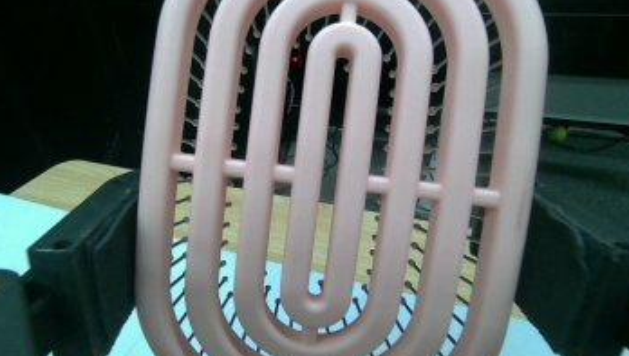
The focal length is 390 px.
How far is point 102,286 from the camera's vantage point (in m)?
0.067

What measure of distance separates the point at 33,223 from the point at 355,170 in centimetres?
35.5

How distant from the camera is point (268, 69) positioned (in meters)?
0.072

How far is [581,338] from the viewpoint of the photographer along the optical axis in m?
0.070

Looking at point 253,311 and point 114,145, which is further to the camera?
point 114,145

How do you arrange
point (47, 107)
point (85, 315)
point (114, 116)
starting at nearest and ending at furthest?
point (85, 315) → point (47, 107) → point (114, 116)

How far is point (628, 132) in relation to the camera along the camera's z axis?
1.686 m

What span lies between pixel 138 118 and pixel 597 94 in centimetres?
154.5

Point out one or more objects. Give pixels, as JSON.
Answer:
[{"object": "pink vented hairbrush", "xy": [337, 181]}]

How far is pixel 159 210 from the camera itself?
3.01 inches

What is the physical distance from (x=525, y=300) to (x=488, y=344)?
0.046 feet

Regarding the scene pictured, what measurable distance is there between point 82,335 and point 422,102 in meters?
0.073

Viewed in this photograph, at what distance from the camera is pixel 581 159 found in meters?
1.633

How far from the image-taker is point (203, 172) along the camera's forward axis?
7.4cm

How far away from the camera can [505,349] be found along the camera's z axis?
8.63 inches

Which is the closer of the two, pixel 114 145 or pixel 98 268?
pixel 98 268

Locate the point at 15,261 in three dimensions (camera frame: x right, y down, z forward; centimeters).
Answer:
(-23.0, 6.4, 28.4)

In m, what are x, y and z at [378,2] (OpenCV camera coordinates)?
(0.012, -0.032, 0.073)
